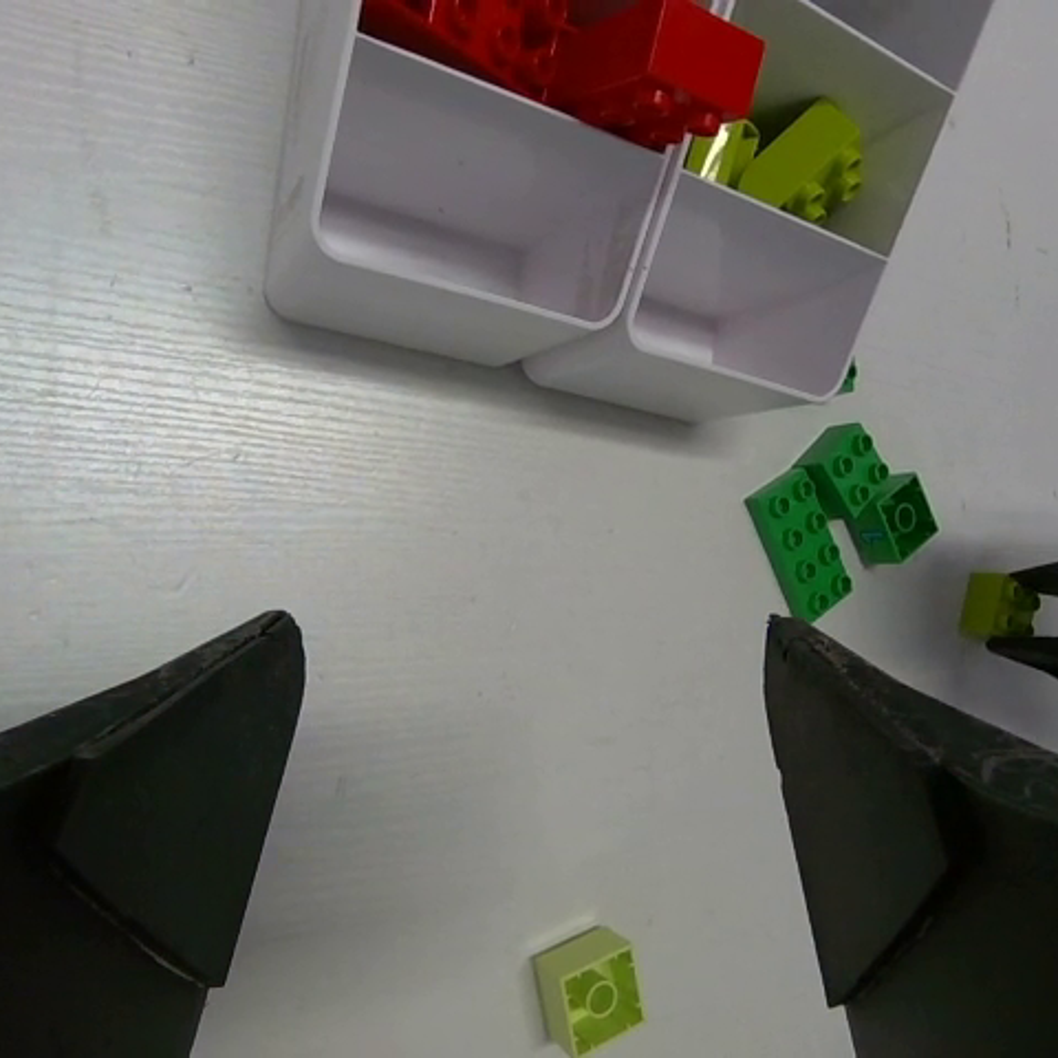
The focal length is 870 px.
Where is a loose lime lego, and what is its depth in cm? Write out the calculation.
Pixel: (591, 992)
Opposite edges: (537, 1001), (637, 980)
Size in pixels = sqrt((637 - 537)^2 + (1001 - 980)^2) = 102 px
Actual size: about 3.8 cm
Depth = focal length * actual size / size in pixels = 870 * 3.8 / 102 = 32.4 cm
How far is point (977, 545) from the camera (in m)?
0.458
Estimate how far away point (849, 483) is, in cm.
38.6
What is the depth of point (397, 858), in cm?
30.0
